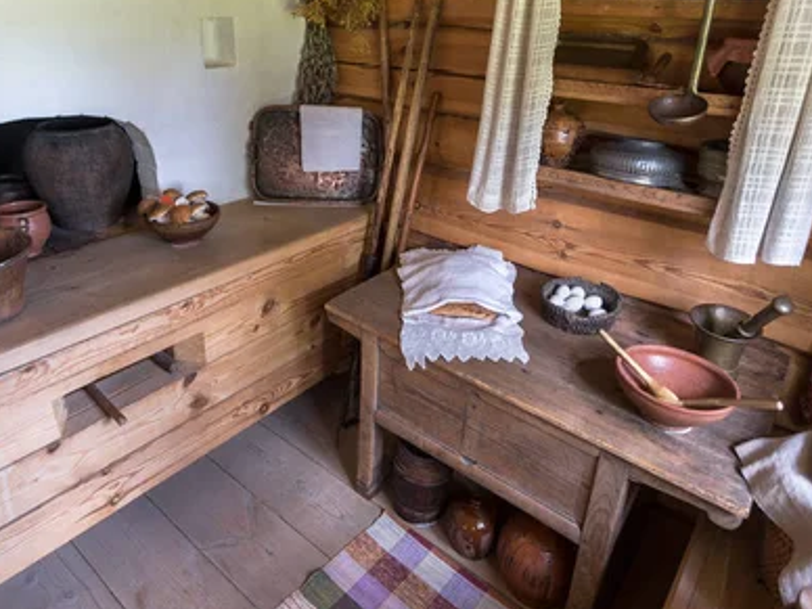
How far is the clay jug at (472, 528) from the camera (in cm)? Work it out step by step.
Edges: (469, 495), (469, 560)
True size ≈ 17.4 cm
Apparent size = 560 - 495 = 65 px
Focal length ≈ 590 px
Distance = focal length · true size / apparent size = 590 · 17.4 / 65 = 157.9 cm
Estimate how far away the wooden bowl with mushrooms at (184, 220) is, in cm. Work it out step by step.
Edges: (138, 213), (221, 213)
True size ≈ 23.2 cm
Apparent size = 221 - 138 = 83 px
Distance = focal length · true size / apparent size = 590 · 23.2 / 83 = 164.9 cm
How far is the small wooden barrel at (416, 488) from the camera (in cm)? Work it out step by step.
Edges: (412, 445), (412, 523)
True size ≈ 22.1 cm
Apparent size = 523 - 445 = 78 px
Distance = focal length · true size / apparent size = 590 · 22.1 / 78 = 167.2 cm
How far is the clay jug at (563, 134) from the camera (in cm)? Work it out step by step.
Edges: (564, 104), (544, 165)
True size ≈ 15.9 cm
Apparent size = √((564 - 544)² + (165 - 104)²) = 64 px
Distance = focal length · true size / apparent size = 590 · 15.9 / 64 = 146.6 cm
